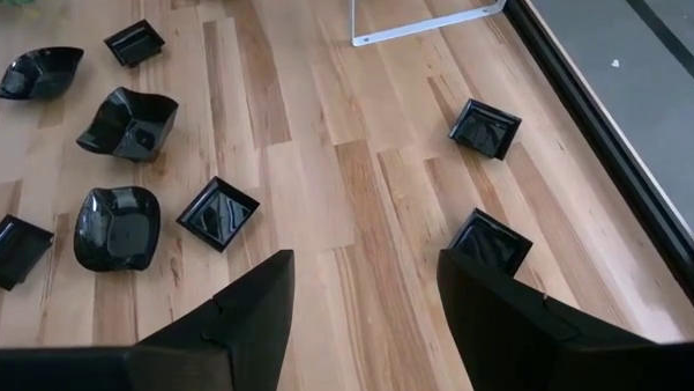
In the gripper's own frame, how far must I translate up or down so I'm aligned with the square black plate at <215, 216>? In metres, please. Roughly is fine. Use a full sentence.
In gripper coordinates, the vertical correction needed to align with the square black plate at <215, 216> is 0.09m down.

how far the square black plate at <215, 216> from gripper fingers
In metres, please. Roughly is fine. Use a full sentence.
The gap from the gripper tips to the square black plate at <215, 216> is around 0.30m.

